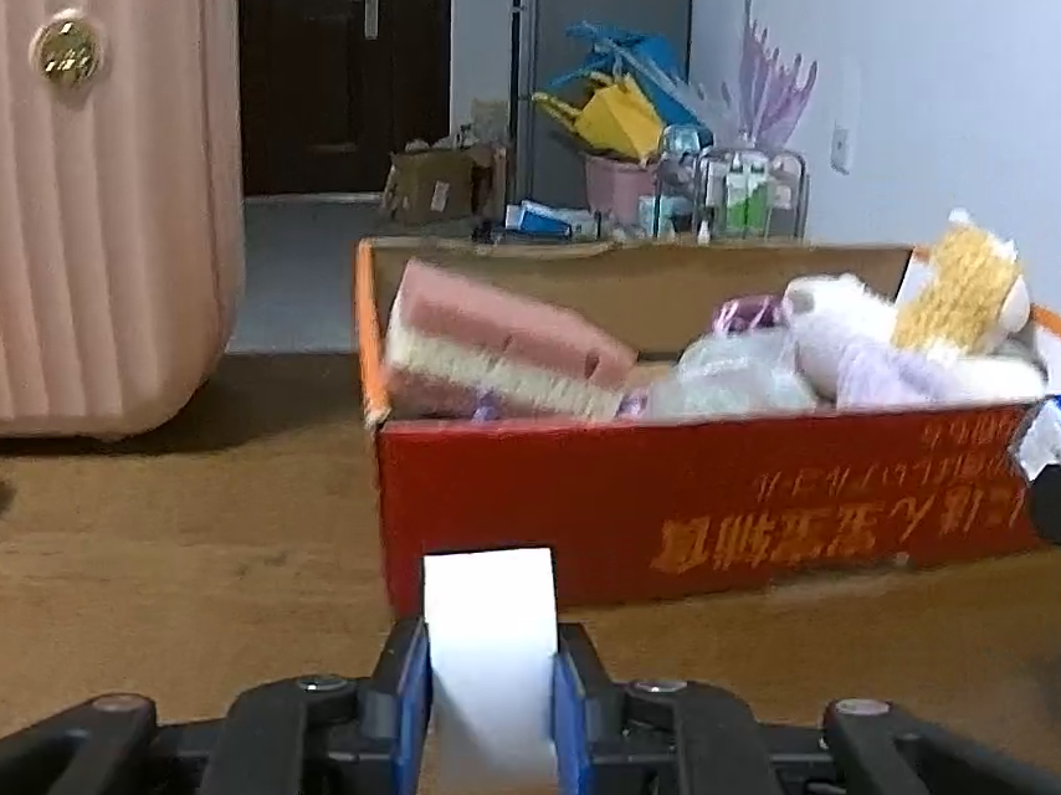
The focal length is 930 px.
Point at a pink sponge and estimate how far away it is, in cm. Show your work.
Position in the image: (467, 343)
Opposite edges: (387, 330), (618, 406)
Apparent span = √((618 - 387)² + (406 - 330)²) = 243 px
True span ≈ 7.3 cm
Distance from the camera = focal length · true span / apparent span = 930 · 7.3 / 243 = 27.9 cm
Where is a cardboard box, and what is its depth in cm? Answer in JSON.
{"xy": [639, 512], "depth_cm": 28.8}
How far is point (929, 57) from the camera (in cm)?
134.7
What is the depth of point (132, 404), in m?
0.385
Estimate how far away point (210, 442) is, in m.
0.411
